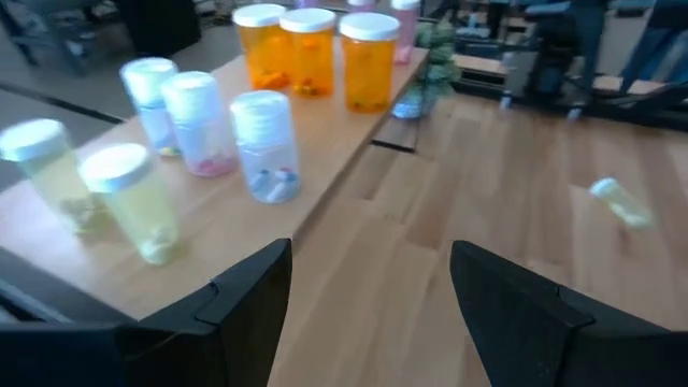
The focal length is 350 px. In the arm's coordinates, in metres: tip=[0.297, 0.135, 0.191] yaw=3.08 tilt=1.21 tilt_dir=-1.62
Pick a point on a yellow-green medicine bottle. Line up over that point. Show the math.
Yellow-green medicine bottle: at (118, 173)
Going straight down, the gripper lands: below the image
Gap right in the image ≈ -0.106 m
Gap up in the image ≈ 0.046 m
Image right, in the arm's axes = (cos(yaw), sin(yaw)) = (cos(3.08), sin(3.08)) = (-0.998, 0.062)
Image up, in the arm's axes = (-sin(yaw), cos(yaw)) = (-0.062, -0.998)
Move = gap right × image right + gap up × image up = -0.106 × (-0.998, 0.062) + 0.046 × (-0.062, -0.998) = (0.103, -0.052) m
Goal = tip + move = (0.297, 0.135) + (0.103, -0.052) = (0.400, 0.083) m
Distance to move = √(0.103² + (-0.052)²) = 0.115 m
Already lined up (within 0.02 m)? 0.115 ≥ 0.02, so no
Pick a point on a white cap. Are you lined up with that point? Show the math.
White cap: at (32, 139)
Going straight down, the gripper lands: below the image
Gap right in the image ≈ -0.162 m
Gap up in the image ≈ 0.072 m
Image right, in the arm's axes = (cos(yaw), sin(yaw)) = (cos(3.08), sin(3.08)) = (-0.998, 0.062)
Image up, in the arm's axes = (-sin(yaw), cos(yaw)) = (-0.062, -0.998)
Move = gap right × image right + gap up × image up = -0.162 × (-0.998, 0.062) + 0.072 × (-0.062, -0.998) = (0.157, -0.082) m
Goal = tip + move = (0.297, 0.135) + (0.157, -0.082) = (0.454, 0.053) m
Distance to move = √(0.157² + (-0.082)²) = 0.177 m
Lined up (within 0.02 m)? 0.177 ≥ 0.02, so no
